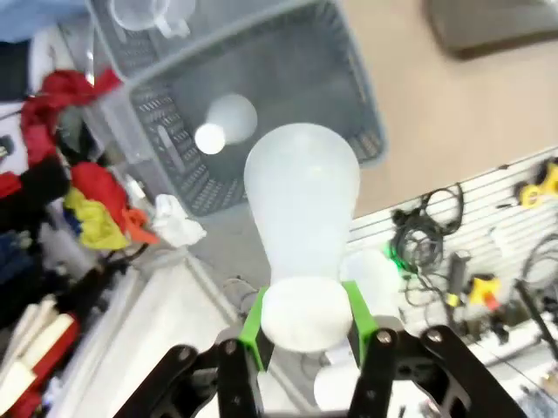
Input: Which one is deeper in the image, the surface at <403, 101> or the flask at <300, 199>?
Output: surface at <403, 101>
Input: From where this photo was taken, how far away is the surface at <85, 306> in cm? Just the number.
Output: 136.5
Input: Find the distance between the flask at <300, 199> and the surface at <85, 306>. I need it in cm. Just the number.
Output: 164.8
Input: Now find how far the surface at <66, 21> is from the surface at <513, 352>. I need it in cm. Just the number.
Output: 246.6
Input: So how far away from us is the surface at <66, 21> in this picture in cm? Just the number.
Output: 113.5
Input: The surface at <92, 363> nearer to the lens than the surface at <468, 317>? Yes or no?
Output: no
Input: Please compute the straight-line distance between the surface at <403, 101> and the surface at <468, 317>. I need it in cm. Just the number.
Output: 76.2
